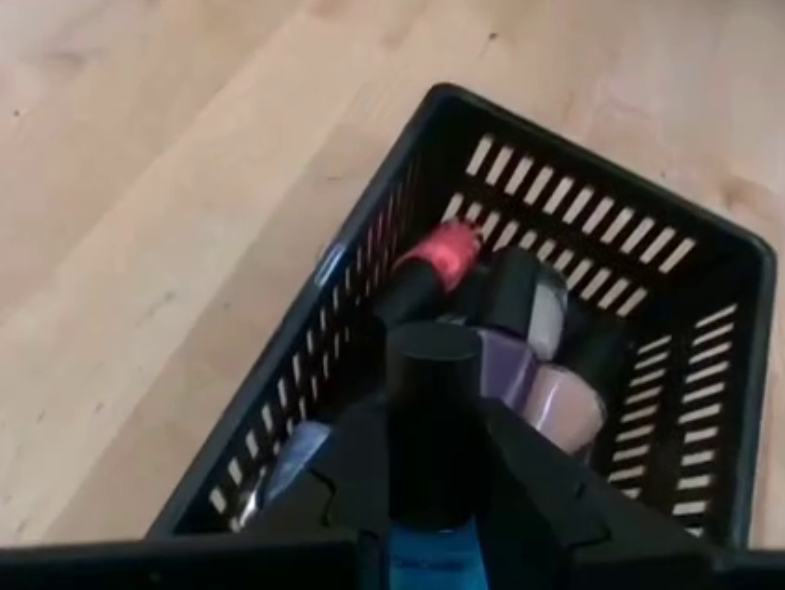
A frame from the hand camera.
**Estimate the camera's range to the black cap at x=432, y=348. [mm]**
It's roughly 91 mm from the lens.

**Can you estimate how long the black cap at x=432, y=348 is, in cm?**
About 3.2 cm, I think.

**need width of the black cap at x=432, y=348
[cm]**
Best guess: 1.4 cm.

